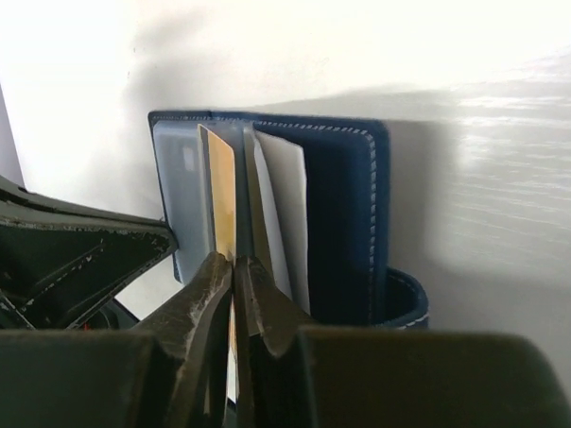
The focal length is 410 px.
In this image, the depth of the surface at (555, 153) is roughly 9.8 cm.
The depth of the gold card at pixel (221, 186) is 14.9 cm.
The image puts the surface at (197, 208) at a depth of 18.8 cm.
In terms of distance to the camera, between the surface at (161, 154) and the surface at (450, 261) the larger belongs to the surface at (161, 154).
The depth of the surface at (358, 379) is 3.3 cm.
